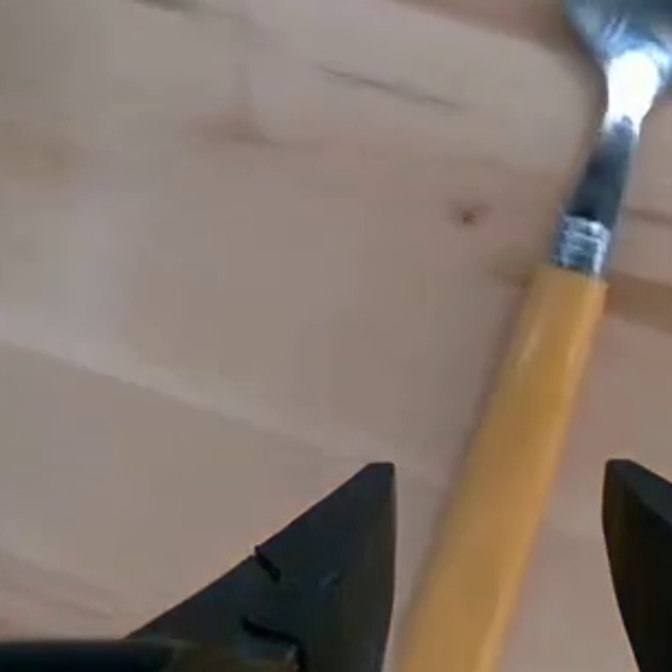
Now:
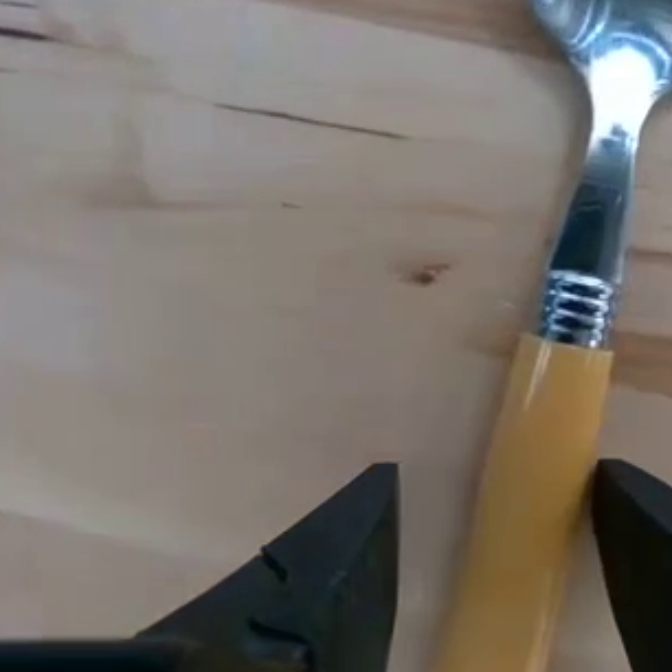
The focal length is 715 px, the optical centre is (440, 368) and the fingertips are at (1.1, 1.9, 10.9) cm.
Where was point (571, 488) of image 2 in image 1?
[565, 390]
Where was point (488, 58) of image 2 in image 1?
[530, 51]
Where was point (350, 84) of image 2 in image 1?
[422, 63]
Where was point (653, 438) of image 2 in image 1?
[634, 359]
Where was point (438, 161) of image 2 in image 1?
[485, 128]
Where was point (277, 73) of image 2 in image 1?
[366, 49]
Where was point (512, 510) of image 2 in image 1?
[518, 405]
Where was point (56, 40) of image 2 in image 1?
[193, 9]
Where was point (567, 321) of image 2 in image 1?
[575, 255]
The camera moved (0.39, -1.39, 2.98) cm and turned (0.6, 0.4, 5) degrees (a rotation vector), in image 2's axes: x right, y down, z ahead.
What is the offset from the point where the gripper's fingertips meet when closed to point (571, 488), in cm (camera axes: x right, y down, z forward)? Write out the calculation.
Match in image 1: (565, 390)
Lens distortion: small
Without the rotation = (565, 390) rotated by (-0.6, -0.4, -5) degrees = (562, 387)
Parallax in y = 387 − 488 = -101 px
Pixels from centre = 387 − 368 = 19 px
Depth = (focal length × move down − pixels from centre × move ahead) ÷ parallax = (715 × (-1.39) − 19 × 2.98) ÷ (-101) = (-993.85 − 56.62) ÷ (-101) = -1050.47 ÷ (-101) = 10.4 cm
Right of the camera = (x − centre x) × depth ÷ focal length = (571 − 440) × 10.4 ÷ 715 = 1.9 cm
Down from the camera = (y − centre y) × depth ÷ focal length = (488 − 368) × 10.4 ÷ 715 = 1.7 cm
Offset = (right, down, depth) − fingertips = (1.9, 1.7, 10.4) − (1.1, 1.9, 10.9) = (0.8, -0.2, -0.5) cm
Is that point where the fingertips would close? yes
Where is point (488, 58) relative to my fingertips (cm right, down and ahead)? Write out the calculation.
Match in image 1: (530, 51)
Lens distortion: small
Without the rotation = (530, 51) rotated by (-0.6, -0.4, -5) degrees = (497, 54)
Parallax in x = 497 − 488 = 9 px, too small to triangulate
Depth by eye ≈ 10.0 cm
Right of the camera = (x − centre x) × depth ÷ focal length = (488 − 440) × 10.0 ÷ 715 = 0.7 cm
Down from the camera = (y − centre y) × depth ÷ focal length = (58 − 368) × 10.0 ÷ 715 = -4.3 cm
Offset = (right, down, depth) − fingertips = (0.7, -4.3, 10.0) − (1.1, 1.9, 10.9) = (-0.4, -6.2, -0.9) cm
Is that point where the fingertips would close? no
